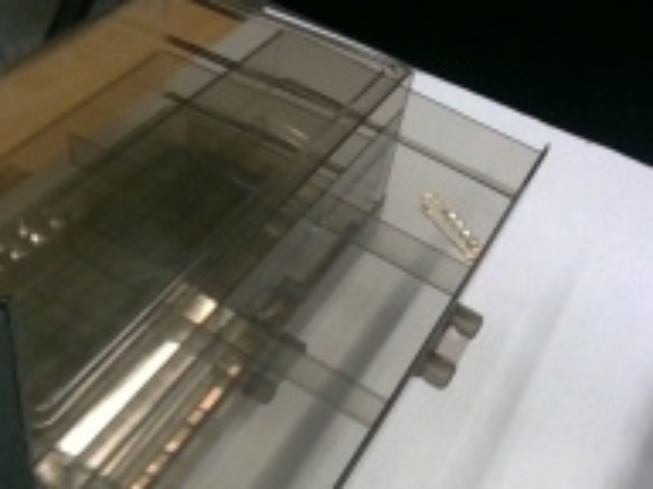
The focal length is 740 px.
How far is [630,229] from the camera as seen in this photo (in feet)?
1.457

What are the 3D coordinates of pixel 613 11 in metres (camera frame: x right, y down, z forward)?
(0.494, -0.399, 1.305)

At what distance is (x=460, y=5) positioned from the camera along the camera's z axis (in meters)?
1.450

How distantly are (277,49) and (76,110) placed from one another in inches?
3.84

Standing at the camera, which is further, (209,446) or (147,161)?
(147,161)

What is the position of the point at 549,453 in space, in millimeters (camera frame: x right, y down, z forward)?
(100, 94, 326)

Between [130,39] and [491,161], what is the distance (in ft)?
0.593

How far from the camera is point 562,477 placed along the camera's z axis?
318mm

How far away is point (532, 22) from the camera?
4.577 feet

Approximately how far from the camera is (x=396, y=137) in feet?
1.141

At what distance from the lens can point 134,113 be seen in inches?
14.47

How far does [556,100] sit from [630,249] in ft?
3.602

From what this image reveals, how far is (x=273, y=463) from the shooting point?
0.305 meters

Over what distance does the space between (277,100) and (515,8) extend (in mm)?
1152

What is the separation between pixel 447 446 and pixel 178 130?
201 mm

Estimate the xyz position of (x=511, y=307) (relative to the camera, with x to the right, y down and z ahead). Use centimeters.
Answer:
(9.7, 3.4, 38.7)

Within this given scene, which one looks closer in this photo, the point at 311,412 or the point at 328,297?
the point at 311,412

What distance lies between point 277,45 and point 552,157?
0.218 m

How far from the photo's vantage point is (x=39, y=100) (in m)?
0.327

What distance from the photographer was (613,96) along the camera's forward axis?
139.6cm
